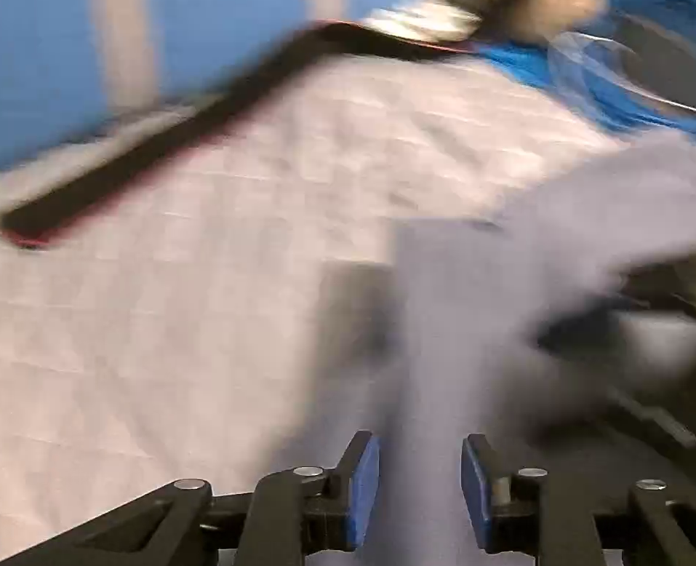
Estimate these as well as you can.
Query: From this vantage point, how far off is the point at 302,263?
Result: 0.335 meters
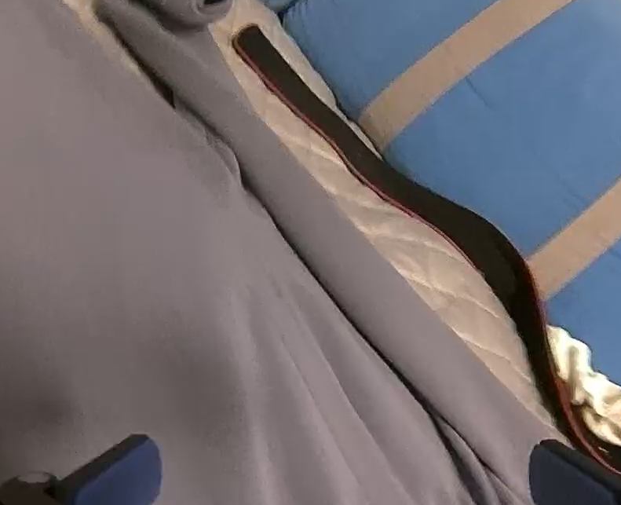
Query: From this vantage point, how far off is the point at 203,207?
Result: 0.310 meters
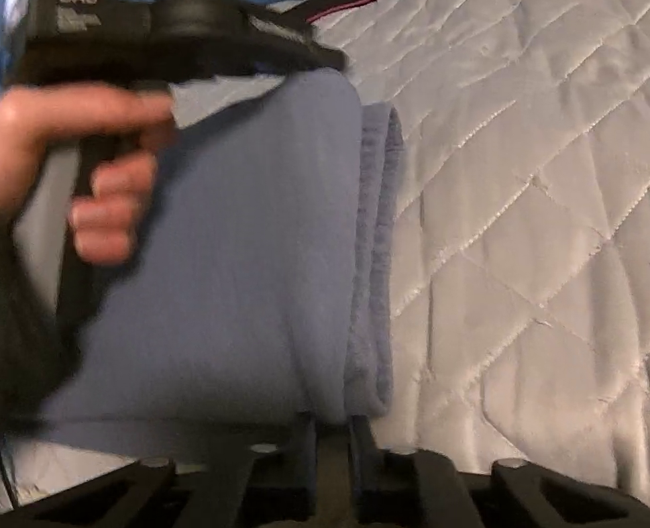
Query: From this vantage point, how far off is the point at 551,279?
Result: 0.179 meters
